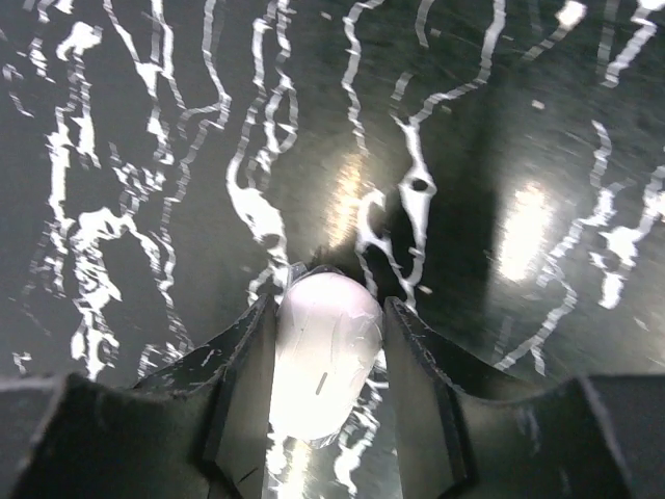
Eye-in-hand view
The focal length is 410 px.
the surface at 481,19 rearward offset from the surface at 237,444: 5.0 cm.
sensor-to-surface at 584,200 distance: 12.9 cm.
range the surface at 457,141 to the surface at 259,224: 8.0 cm.
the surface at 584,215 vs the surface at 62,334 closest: The surface at 584,215.
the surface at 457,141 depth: 13.5 cm.
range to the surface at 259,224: 16.2 cm.
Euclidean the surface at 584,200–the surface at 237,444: 12.3 cm.
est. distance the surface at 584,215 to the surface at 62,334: 24.0 cm.
